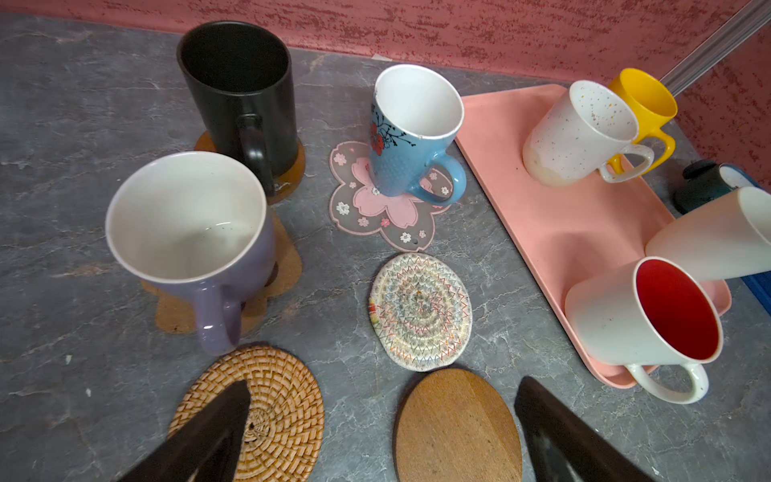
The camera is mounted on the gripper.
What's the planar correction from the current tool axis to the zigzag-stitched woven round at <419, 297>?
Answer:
3.8 centimetres right, 8.1 centimetres down
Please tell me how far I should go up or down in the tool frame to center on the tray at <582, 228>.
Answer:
6.1 centimetres down
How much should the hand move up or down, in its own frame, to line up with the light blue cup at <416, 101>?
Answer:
8.1 centimetres up
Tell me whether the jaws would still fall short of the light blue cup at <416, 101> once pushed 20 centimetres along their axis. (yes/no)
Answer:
Yes
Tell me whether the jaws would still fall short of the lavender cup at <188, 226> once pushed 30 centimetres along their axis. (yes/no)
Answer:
No
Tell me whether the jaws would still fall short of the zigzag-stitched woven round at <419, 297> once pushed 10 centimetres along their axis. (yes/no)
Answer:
Yes
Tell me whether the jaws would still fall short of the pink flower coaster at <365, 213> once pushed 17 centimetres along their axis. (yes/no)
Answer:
Yes
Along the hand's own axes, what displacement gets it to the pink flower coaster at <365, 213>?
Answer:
1.6 centimetres left, 2.3 centimetres down, 21.8 centimetres forward
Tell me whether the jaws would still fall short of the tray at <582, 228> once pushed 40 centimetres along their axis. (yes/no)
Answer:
No
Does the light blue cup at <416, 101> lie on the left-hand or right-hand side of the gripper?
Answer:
Right
